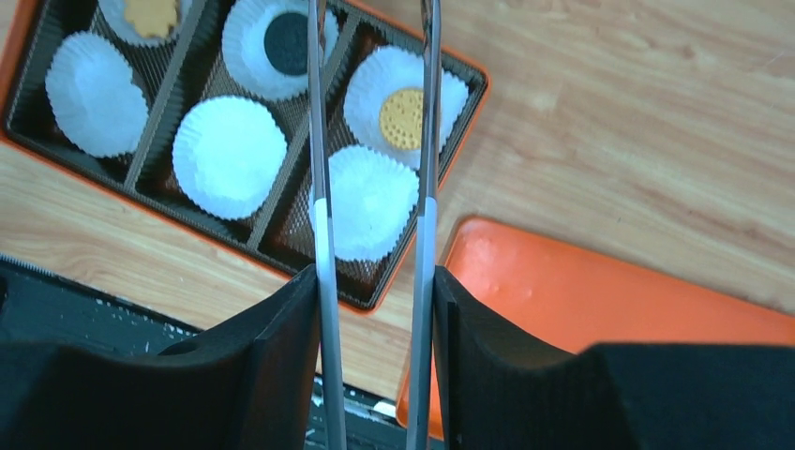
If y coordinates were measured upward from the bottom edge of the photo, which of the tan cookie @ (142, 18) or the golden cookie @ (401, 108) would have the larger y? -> the tan cookie
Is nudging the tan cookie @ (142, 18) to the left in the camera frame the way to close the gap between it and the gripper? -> no
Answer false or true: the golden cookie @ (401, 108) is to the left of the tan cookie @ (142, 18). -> false
